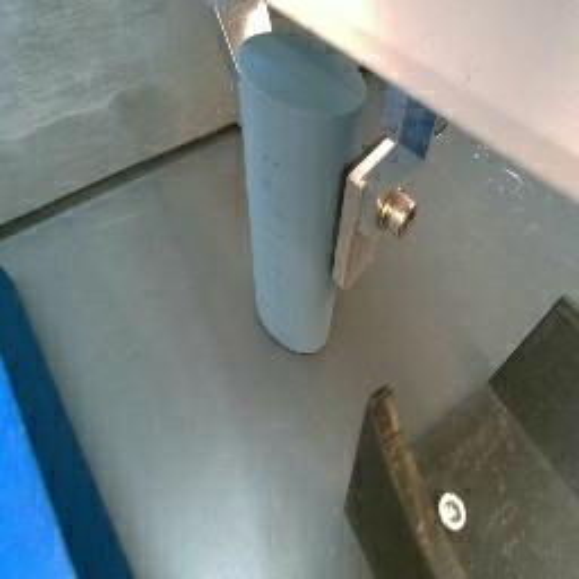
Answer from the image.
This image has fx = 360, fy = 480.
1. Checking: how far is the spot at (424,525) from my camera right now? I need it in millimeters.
81 millimeters.
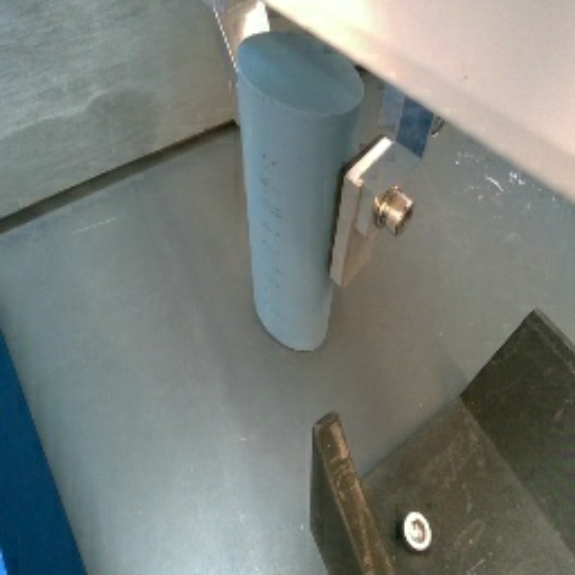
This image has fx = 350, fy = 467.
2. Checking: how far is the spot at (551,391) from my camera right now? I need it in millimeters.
130 millimeters.
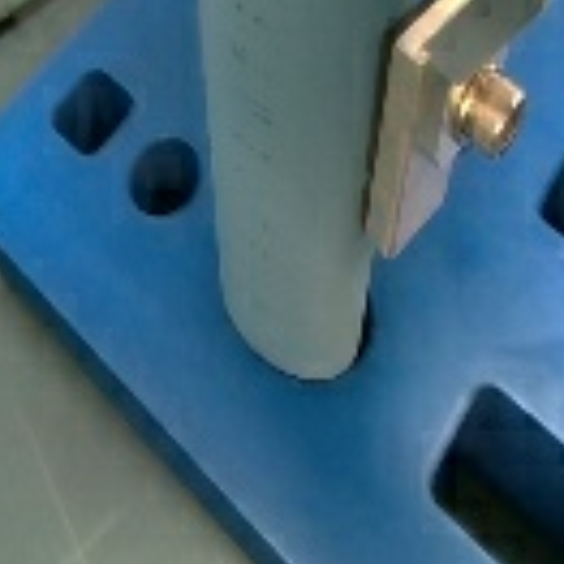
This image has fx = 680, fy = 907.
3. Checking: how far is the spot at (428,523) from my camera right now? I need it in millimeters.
162 millimeters.
